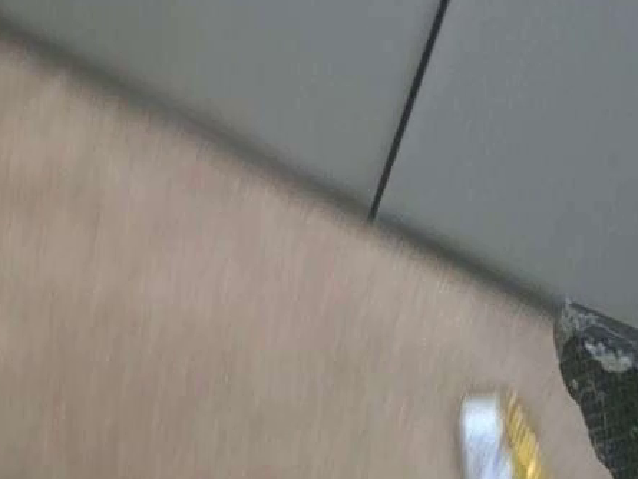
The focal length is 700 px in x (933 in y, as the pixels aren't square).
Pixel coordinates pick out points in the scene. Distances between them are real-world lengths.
How much is the distance from pixel x=538, y=349 to pixel x=363, y=26?
Answer:
294 mm
How much farther off is pixel x=384, y=205 than pixel x=628, y=91?
Answer:
122 mm
Using depth, how far is pixel x=482, y=283 from pixel x=556, y=413?
Answer:
160 mm
Which of these two is further from the camera: pixel x=556, y=413, pixel x=482, y=283?
Answer:
pixel x=482, y=283
What's the distance to pixel x=538, y=349 from the camera position?
Answer:
731 mm
For this image, determine the depth of pixel x=577, y=214.
Answer:
738 mm
What distance separates pixel x=363, y=26 from the camera?
Answer:
699 mm
